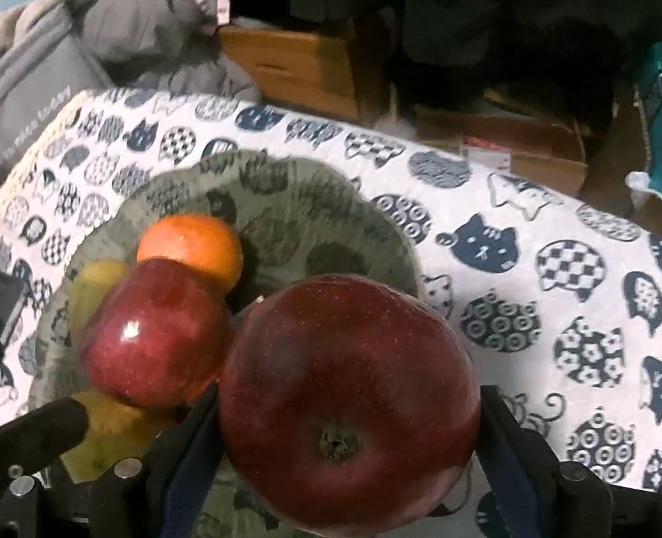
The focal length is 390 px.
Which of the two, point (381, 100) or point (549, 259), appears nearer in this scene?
point (549, 259)

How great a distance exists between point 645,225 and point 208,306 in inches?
15.58

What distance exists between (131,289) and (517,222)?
0.20 m

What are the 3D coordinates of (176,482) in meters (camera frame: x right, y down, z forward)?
(-0.034, 0.046, 0.072)

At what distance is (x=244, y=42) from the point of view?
0.70 m

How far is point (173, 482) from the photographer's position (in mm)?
71

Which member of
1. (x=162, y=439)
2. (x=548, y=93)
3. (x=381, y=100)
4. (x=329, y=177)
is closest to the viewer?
(x=162, y=439)

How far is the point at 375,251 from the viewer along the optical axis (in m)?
0.22

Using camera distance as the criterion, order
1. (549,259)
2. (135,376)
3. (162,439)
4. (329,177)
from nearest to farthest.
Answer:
(162,439)
(135,376)
(549,259)
(329,177)

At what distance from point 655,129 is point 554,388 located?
0.32 metres

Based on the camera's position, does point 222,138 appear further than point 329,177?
Yes

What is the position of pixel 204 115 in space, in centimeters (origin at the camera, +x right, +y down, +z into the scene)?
(-10.8, -13.0, 30.5)

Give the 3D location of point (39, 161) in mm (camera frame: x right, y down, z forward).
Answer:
(-333, -127, 347)

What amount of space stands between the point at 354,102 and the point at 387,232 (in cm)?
59.2

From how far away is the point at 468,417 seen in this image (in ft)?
0.30

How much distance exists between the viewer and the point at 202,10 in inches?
24.40

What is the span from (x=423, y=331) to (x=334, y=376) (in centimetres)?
2.5

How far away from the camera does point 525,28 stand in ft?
1.24

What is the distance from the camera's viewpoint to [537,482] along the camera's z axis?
0.217 feet

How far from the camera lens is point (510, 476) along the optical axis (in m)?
0.08

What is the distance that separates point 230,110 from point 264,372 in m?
0.27

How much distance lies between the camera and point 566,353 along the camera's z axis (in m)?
0.17

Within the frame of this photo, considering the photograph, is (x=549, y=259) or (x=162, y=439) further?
(x=549, y=259)
